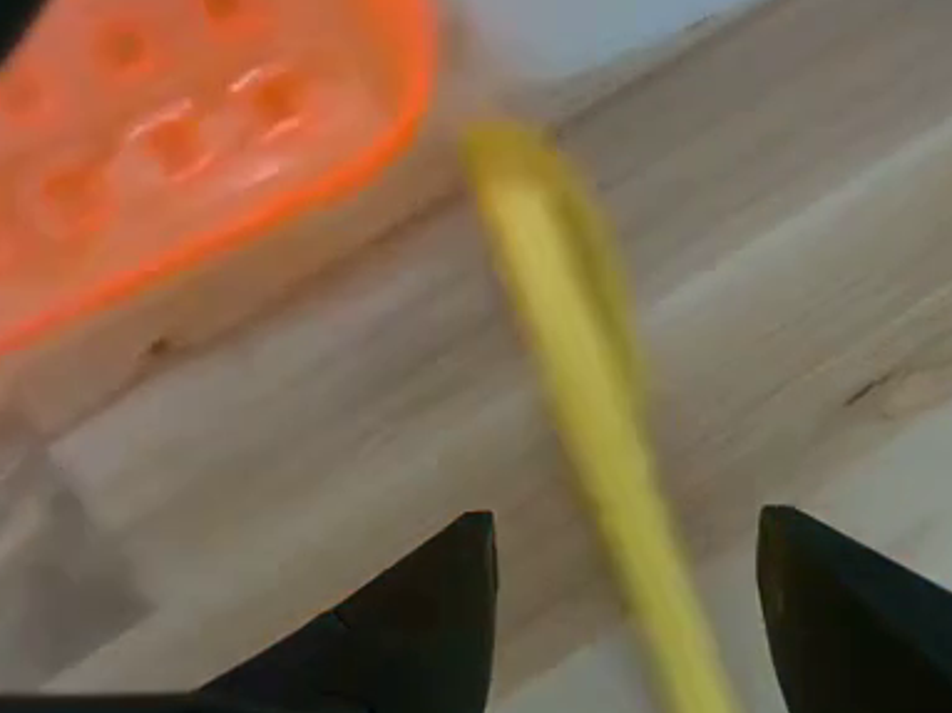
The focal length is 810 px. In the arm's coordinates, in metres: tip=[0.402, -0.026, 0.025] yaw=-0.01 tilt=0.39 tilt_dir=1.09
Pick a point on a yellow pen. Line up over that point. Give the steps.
Yellow pen: at (595, 426)
Where the gripper would land: (595, 520)
Offset right in the picture ≈ 0.000 m
Offset up in the picture ≈ 0.016 m
Picture right, in the arm's axes = (cos(yaw), sin(yaw)) = (cos(-0.01), sin(-0.01)) = (1.000, -0.010)
Picture up, in the arm's axes = (-sin(yaw), cos(yaw)) = (0.010, 1.000)
Move = offset right * picture right + offset up * picture up = 0.000 * (1.000, -0.010) + 0.016 * (0.010, 1.000) = (0.000, 0.016) m
New position = tip + move = (0.402, -0.026) + (0.000, 0.016) = (0.402, -0.010) m
Length of the move = sqrt(0.000^2 + 0.016^2) = 0.016 m
Lined up before moving (within 0.02 m)? 0.016 < 0.02, so yes
